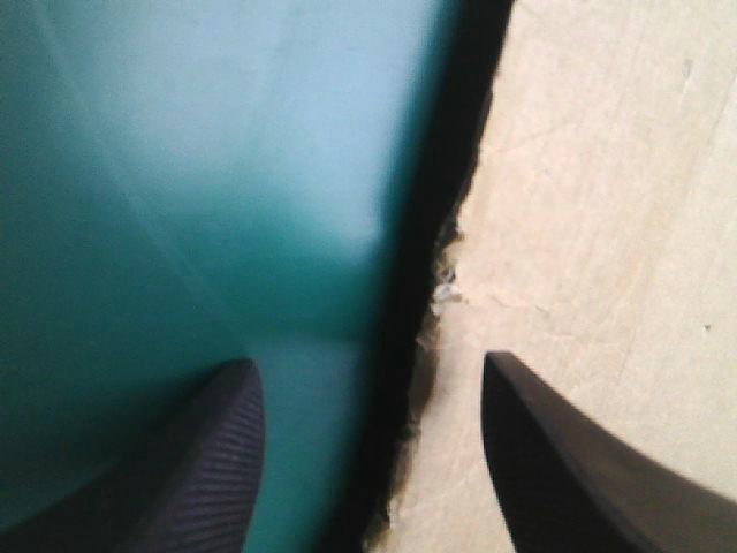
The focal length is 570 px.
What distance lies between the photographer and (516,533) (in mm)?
100

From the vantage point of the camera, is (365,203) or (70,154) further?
(365,203)

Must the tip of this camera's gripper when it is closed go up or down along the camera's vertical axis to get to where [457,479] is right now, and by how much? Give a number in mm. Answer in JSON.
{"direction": "down", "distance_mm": 34}

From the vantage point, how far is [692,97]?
6.04 inches

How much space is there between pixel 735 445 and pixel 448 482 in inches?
6.73

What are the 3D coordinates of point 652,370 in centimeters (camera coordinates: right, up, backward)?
(9.7, -4.1, -19.4)

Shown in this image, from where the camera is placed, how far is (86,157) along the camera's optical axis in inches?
3.53

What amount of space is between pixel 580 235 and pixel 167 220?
0.346ft

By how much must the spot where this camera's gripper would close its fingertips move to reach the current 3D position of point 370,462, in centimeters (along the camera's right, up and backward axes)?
(0.0, -2.1, -2.1)

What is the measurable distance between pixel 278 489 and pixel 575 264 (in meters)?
0.095

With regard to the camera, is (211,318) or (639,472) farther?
(211,318)

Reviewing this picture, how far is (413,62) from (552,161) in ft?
0.155

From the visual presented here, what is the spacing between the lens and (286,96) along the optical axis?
10.1 cm

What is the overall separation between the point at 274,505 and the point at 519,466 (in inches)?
2.48

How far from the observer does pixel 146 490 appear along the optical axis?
7.2cm

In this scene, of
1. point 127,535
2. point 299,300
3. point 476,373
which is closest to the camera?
point 127,535

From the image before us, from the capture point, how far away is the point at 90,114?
0.088m

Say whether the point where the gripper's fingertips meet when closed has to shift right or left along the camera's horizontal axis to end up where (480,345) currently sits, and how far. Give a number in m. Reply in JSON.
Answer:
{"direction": "right", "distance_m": 0.028}

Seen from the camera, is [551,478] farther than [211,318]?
No

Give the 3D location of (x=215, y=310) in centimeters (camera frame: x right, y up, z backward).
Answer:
(-2.8, -1.2, -10.7)

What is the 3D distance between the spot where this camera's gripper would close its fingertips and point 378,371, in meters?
0.013

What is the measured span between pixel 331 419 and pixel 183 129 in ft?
0.238

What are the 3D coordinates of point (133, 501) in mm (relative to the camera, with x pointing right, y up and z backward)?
(-28, -31, -70)

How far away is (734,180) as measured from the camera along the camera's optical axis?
0.580 ft

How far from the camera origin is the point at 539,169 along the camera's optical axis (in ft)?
0.445

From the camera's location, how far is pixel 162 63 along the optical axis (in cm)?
9.0

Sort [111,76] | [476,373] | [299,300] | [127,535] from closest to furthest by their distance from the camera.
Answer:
1. [127,535]
2. [111,76]
3. [299,300]
4. [476,373]
